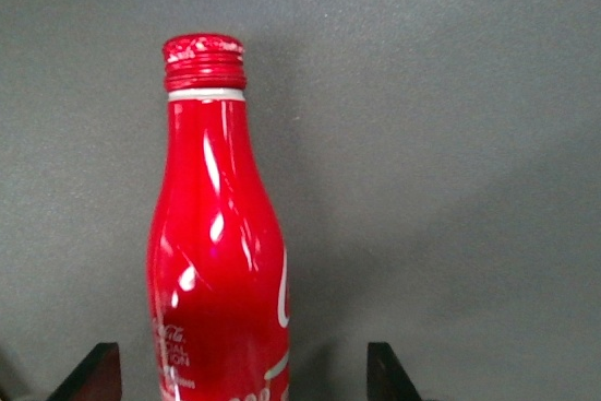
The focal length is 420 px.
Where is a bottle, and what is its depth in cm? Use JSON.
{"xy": [215, 251], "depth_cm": 13.3}
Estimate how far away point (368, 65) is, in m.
0.169
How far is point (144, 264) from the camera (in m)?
0.187
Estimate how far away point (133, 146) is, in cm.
17.9
